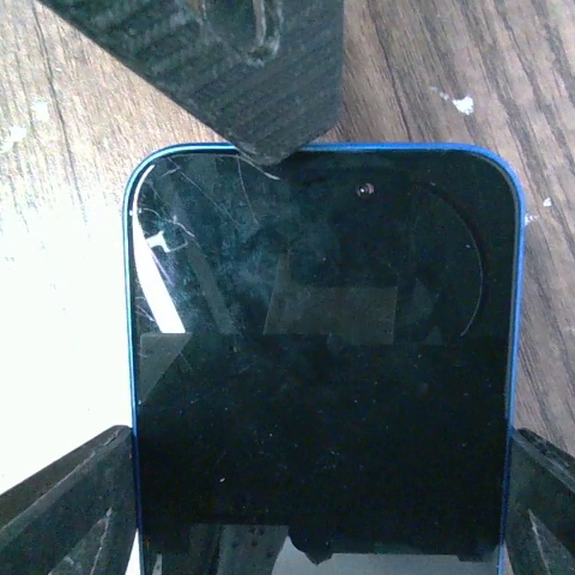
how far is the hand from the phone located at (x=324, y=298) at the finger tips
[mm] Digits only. 34
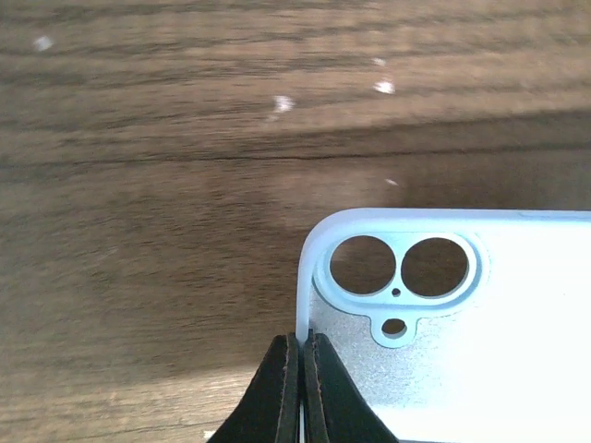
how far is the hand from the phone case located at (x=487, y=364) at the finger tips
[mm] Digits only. 73
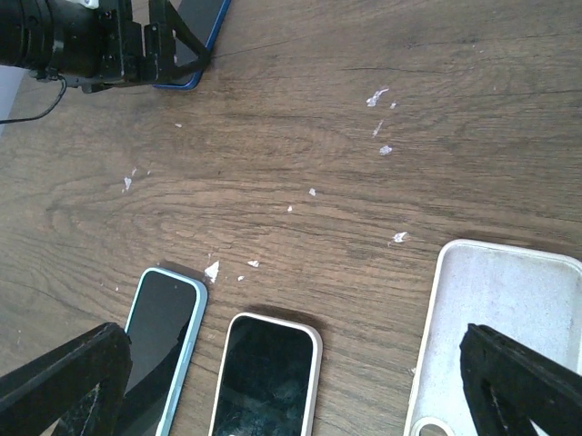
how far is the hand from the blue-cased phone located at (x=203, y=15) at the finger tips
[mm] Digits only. 403
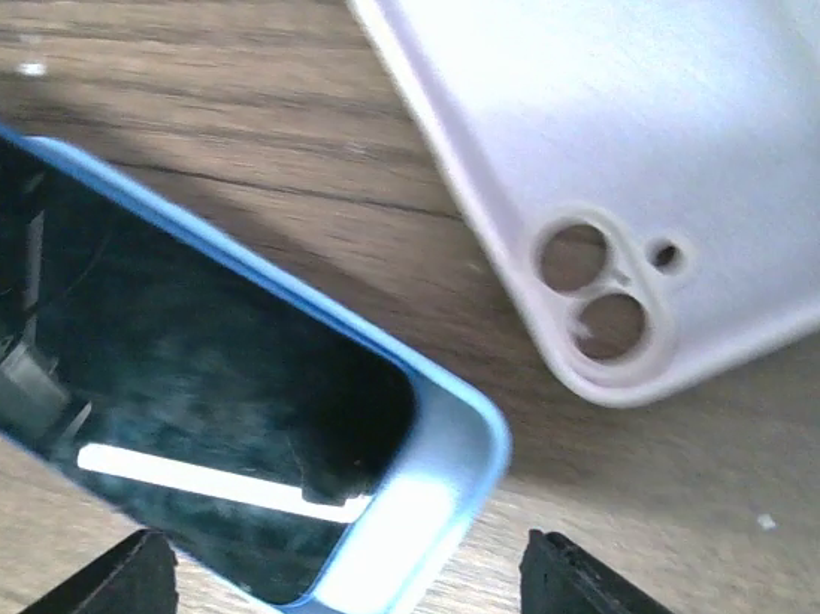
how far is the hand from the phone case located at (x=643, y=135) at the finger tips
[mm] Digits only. 110
